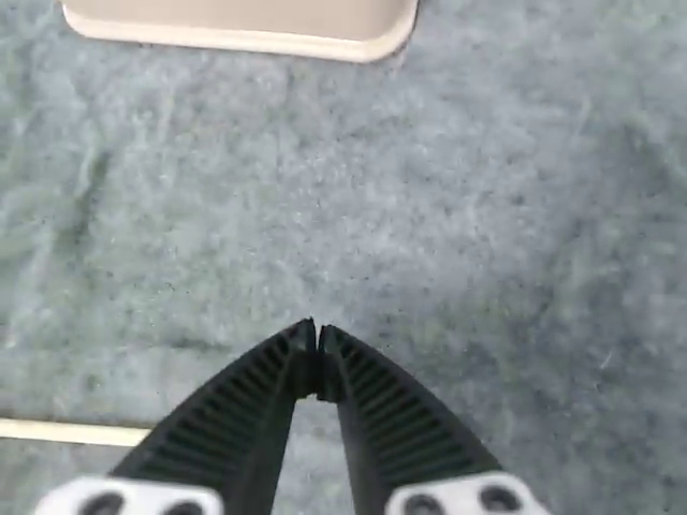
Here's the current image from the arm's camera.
Identify the one closer to the camera: the point at (x=492, y=349) or the point at (x=185, y=468). Answer: the point at (x=185, y=468)
Identify the one closer to the camera: the point at (x=540, y=394) or the point at (x=187, y=171). Answer: the point at (x=540, y=394)
i need the depth for the point at (x=546, y=231) Answer: ~15.6 cm
